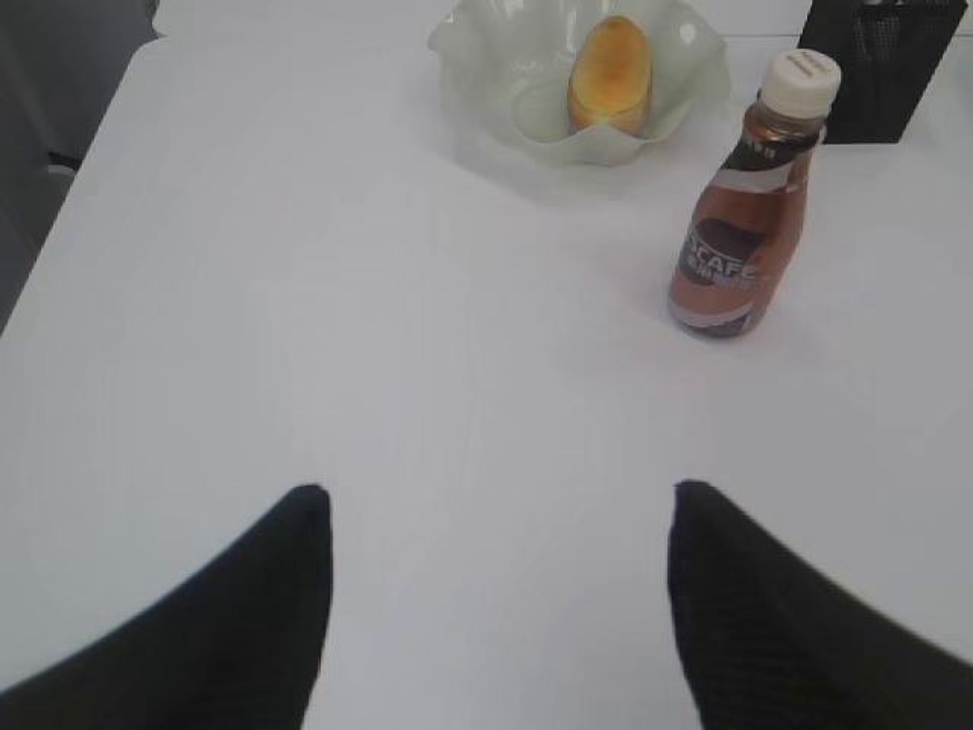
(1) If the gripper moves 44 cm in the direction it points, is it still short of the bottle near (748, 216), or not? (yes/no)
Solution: No.
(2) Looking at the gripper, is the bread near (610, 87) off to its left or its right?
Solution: Right for the bread near (610, 87).
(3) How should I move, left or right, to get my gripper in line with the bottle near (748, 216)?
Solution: The answer is right.
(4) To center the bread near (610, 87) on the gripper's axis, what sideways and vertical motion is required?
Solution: Shift 0.076 m to the right and 0.051 m up.
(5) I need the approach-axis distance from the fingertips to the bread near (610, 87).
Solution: 0.419 m.
